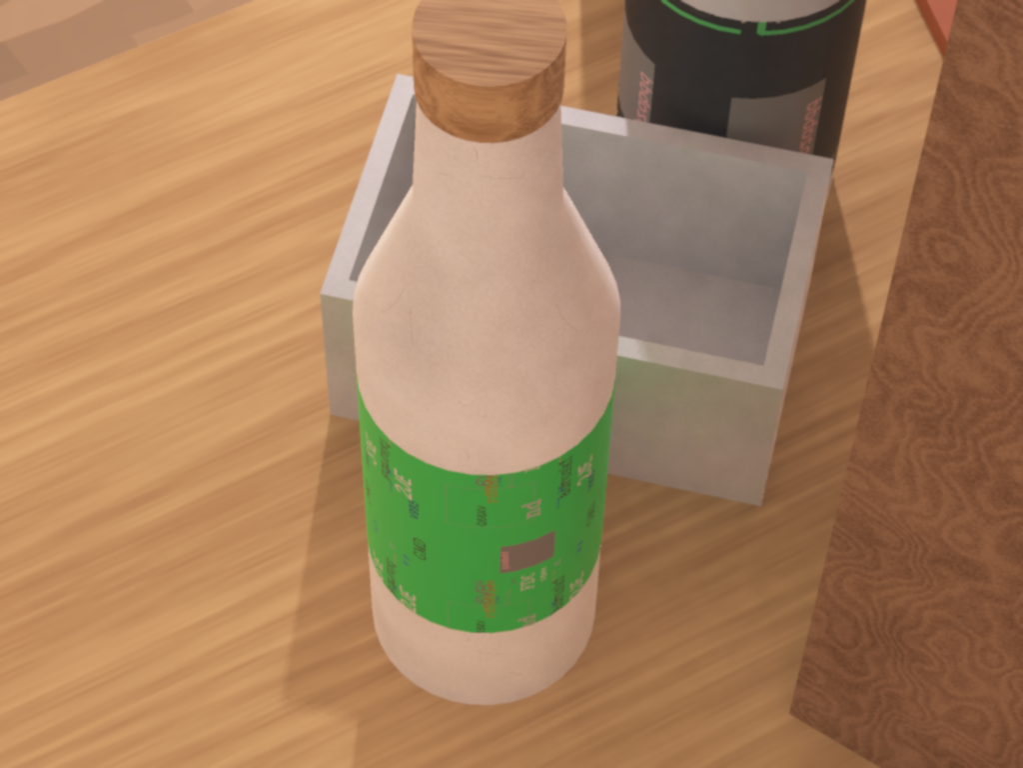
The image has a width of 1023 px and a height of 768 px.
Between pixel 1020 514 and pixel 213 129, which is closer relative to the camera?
pixel 1020 514

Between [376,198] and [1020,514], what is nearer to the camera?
[1020,514]

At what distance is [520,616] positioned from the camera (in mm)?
625

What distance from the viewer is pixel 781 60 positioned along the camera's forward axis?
67.2cm

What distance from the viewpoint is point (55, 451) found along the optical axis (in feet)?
2.309

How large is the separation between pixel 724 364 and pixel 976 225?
18.3cm

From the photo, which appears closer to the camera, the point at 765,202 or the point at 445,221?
the point at 445,221

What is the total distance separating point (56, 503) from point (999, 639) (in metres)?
0.267

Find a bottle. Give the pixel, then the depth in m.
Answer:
(486, 370), 0.540 m

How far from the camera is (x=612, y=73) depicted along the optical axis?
784 millimetres

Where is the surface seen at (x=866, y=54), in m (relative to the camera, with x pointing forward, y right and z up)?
(0.789, 0.111, 0.103)

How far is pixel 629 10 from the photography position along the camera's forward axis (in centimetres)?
69.3

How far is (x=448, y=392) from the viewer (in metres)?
0.544

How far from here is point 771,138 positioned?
2.296 ft

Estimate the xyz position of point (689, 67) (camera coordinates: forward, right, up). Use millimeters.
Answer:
(680, 48, 85)

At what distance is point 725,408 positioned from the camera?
26.06 inches

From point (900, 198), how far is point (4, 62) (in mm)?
1345

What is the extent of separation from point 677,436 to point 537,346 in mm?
147
